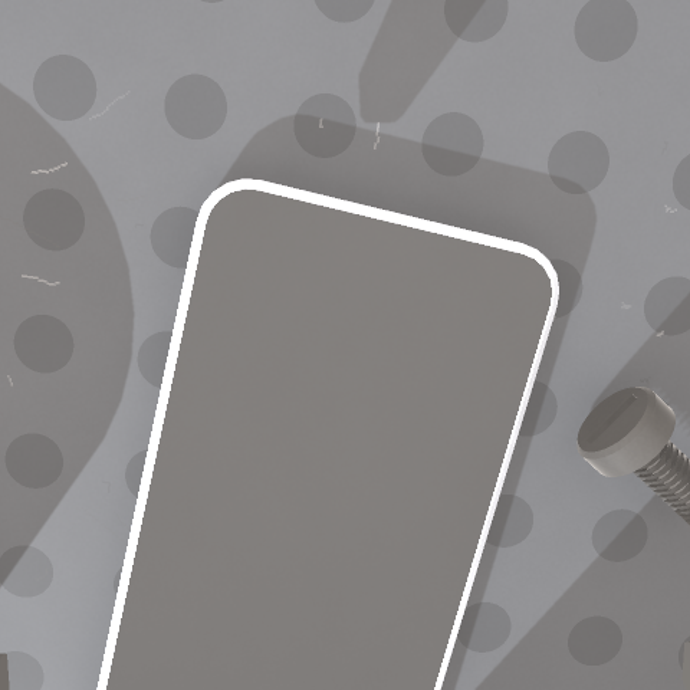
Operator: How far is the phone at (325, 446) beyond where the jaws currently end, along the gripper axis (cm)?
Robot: 4.2 centimetres.
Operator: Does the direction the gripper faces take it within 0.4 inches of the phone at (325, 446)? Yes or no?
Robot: No.
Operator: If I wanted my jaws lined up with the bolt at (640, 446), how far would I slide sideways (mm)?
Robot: Right: 59 millimetres.
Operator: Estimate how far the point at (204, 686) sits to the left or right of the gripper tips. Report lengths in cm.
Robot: Left: 2.7 centimetres.
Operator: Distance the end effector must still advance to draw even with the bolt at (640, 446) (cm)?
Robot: 3.1 centimetres.
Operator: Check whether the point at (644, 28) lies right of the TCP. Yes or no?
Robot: Yes.
